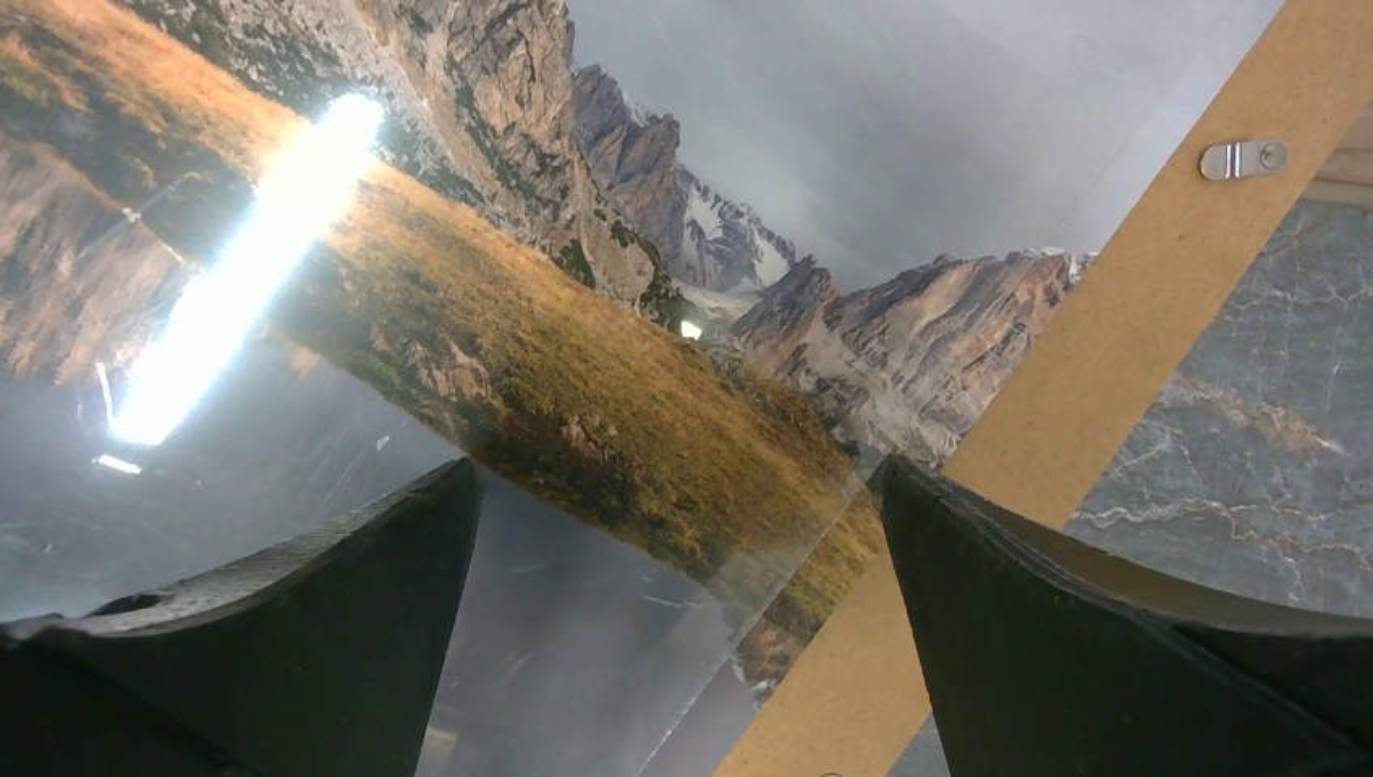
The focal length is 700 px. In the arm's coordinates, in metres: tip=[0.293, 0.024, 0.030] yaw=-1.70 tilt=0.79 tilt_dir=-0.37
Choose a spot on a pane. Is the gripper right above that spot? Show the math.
Pane: pixel (669, 347)
Where the gripper would land: (668, 462)
Error right in the picture: about 0.001 m
Error up in the picture: about 0.026 m
Picture right, in the arm's axes = (cos(yaw), sin(yaw)) = (cos(-1.70), sin(-1.70)) = (-0.129, -0.992)
Picture up, in the arm's axes = (-sin(yaw), cos(yaw)) = (0.992, -0.129)
Move = error right * picture right + error up * picture up = 0.001 * (-0.129, -0.992) + 0.026 * (0.992, -0.129) = (0.026, -0.004) m
Target = tip + move = (0.293, 0.024) + (0.026, -0.004) = (0.319, 0.020) m
Length of the move = sqrt(0.026^2 + (-0.004)^2) = 0.026 m
Lined up (within 0.02 m)? 0.026 >= 0.02, so no
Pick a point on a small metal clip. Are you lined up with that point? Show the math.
Small metal clip: pixel (1245, 157)
Where the gripper would land: (668, 462)
Error right in the picture: about 0.134 m
Error up in the picture: about 0.069 m
Picture right, in the arm's axes = (cos(yaw), sin(yaw)) = (cos(-1.70), sin(-1.70)) = (-0.129, -0.992)
Picture up, in the arm's axes = (-sin(yaw), cos(yaw)) = (0.992, -0.129)
Move = error right * picture right + error up * picture up = 0.134 * (-0.129, -0.992) + 0.069 * (0.992, -0.129) = (0.051, -0.142) m
Target = tip + move = (0.293, 0.024) + (0.051, -0.142) = (0.344, -0.118) m
Length of the move = sqrt(0.051^2 + (-0.142)^2) = 0.151 m
Lined up (within 0.02 m)? 0.151 >= 0.02, so no
